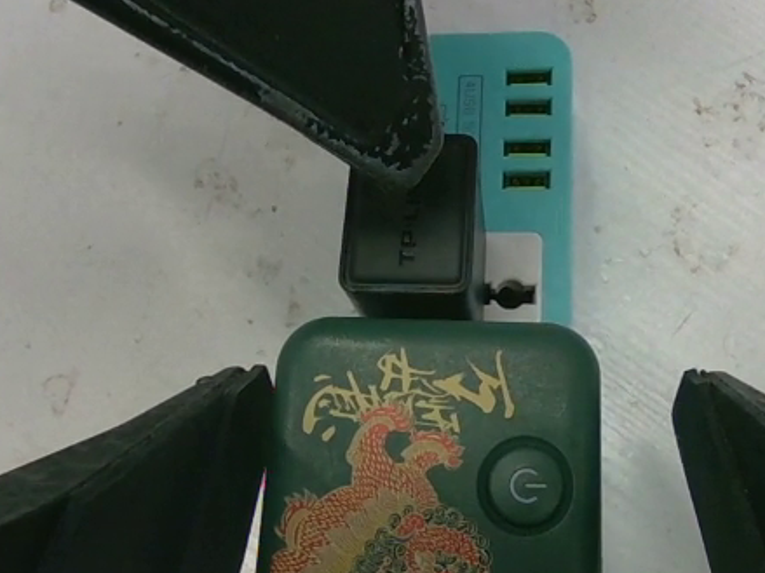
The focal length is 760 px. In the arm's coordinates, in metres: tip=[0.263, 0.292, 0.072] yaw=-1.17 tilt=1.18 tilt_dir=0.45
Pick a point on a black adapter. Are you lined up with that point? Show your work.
Black adapter: at (413, 230)
Where the gripper would land, going straight down: (472, 383)
Offset right in the image ≈ -0.012 m
Offset up in the image ≈ 0.031 m
Image right, in the arm's axes = (cos(yaw), sin(yaw)) = (cos(-1.17), sin(-1.17)) = (0.390, -0.921)
Image up, in the arm's axes = (-sin(yaw), cos(yaw)) = (0.921, 0.390)
Move = offset right × image right + offset up × image up = -0.012 × (0.390, -0.921) + 0.031 × (0.921, 0.390) = (0.024, 0.023) m
Goal = tip + move = (0.263, 0.292) + (0.024, 0.023) = (0.287, 0.315) m
Length of the move = √(0.024² + 0.023²) = 0.033 m
Lined up (within 0.02 m)? 0.033 ≥ 0.02, so no
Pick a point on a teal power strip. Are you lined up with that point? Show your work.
Teal power strip: at (506, 87)
Where the gripper would land, going straight down: (472, 383)
Offset right in the image ≈ 0.004 m
Offset up in the image ≈ 0.089 m
Image right, in the arm's axes = (cos(yaw), sin(yaw)) = (cos(-1.17), sin(-1.17)) = (0.390, -0.921)
Image up, in the arm's axes = (-sin(yaw), cos(yaw)) = (0.921, 0.390)
Move = offset right × image right + offset up × image up = 0.004 × (0.390, -0.921) + 0.089 × (0.921, 0.390) = (0.084, 0.031) m
Goal = tip + move = (0.263, 0.292) + (0.084, 0.031) = (0.347, 0.323) m
Length of the move = √(0.084² + 0.031²) = 0.090 m
Lined up (within 0.02 m)? 0.090 ≥ 0.02, so no
